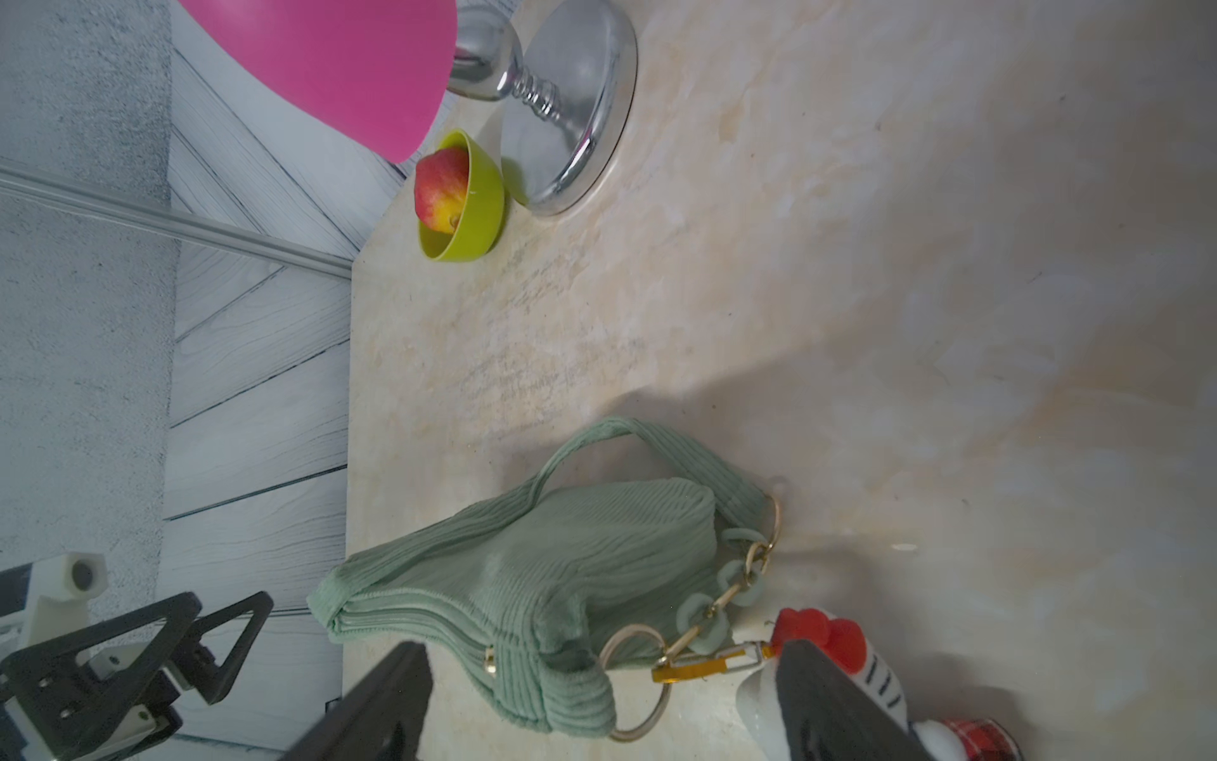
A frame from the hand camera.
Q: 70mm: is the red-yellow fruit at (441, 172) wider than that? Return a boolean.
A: False
